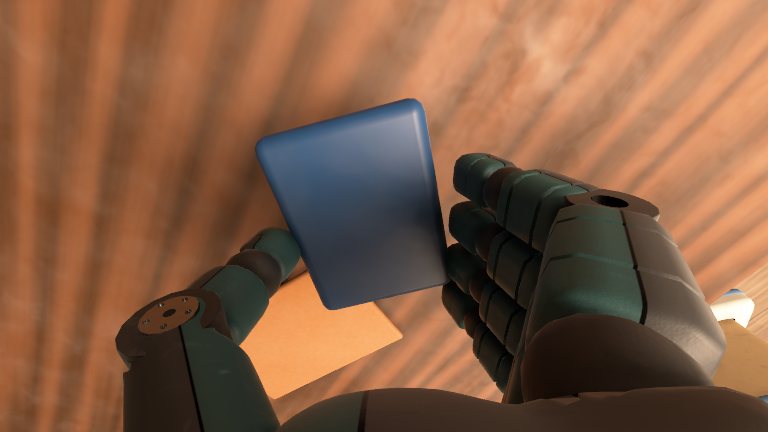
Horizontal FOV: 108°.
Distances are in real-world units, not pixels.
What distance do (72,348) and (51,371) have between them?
0.06 meters

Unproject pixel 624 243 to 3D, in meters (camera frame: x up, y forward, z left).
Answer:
(-0.006, 0.065, -0.055)

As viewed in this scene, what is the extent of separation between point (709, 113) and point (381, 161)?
297mm

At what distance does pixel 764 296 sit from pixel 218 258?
2523 millimetres

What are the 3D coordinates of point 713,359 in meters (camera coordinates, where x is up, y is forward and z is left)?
(-0.023, 0.044, -0.052)

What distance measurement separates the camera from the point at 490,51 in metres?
0.21

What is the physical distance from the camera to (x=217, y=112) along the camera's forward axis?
0.706 ft

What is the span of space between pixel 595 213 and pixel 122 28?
0.941 ft

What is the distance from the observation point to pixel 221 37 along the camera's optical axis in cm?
19.4

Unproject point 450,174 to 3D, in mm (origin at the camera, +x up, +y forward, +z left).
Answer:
(37, 249, -59)

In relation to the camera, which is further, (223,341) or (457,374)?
(457,374)

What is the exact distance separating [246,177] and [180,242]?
0.10 m

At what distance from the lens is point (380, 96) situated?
217mm

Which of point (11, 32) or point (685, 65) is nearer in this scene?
point (11, 32)

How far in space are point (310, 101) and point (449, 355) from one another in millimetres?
334

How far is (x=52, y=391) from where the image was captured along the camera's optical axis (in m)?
0.35

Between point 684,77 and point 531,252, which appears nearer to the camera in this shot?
point 531,252

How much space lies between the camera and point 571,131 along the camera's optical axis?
0.779 ft

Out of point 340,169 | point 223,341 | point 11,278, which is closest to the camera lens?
point 223,341

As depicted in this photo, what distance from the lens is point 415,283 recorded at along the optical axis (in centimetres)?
18.1

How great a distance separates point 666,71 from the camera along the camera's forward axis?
0.723 feet

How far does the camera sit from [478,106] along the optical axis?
224 millimetres

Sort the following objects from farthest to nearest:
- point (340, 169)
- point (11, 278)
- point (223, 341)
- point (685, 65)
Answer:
point (11, 278), point (685, 65), point (340, 169), point (223, 341)
